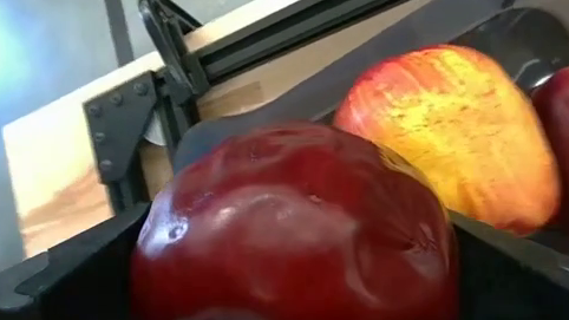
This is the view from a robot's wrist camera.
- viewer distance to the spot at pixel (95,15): 1.31 m.
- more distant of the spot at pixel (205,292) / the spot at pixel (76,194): The spot at pixel (76,194).
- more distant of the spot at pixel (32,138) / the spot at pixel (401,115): The spot at pixel (32,138).
